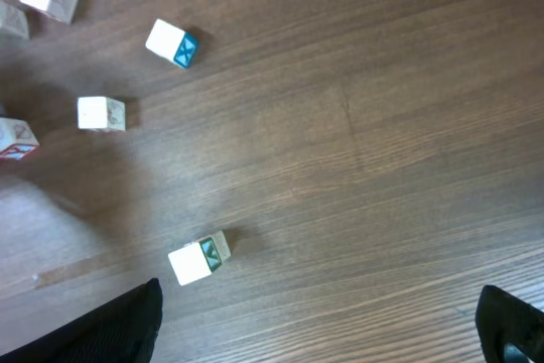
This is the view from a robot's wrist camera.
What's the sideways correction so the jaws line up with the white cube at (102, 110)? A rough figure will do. 21 cm left.
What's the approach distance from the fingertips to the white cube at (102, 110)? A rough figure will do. 24 cm.
